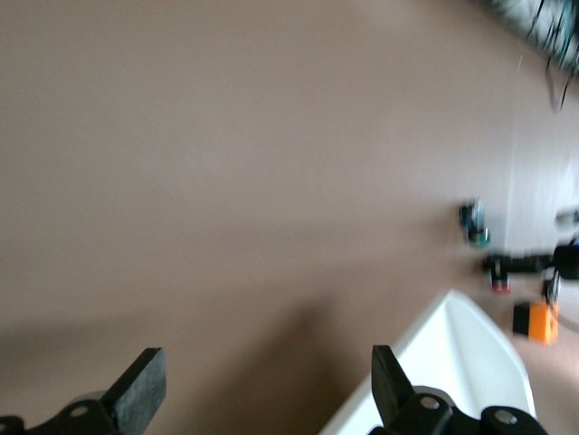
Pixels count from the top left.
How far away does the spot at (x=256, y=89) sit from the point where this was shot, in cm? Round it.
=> 35 cm
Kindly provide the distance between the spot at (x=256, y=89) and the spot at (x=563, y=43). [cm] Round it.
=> 83 cm
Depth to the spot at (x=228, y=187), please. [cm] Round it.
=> 35 cm
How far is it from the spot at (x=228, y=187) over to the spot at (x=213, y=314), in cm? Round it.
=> 13 cm
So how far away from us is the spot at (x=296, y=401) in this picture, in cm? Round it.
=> 42 cm
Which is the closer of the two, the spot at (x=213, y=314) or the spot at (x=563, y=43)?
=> The spot at (x=213, y=314)
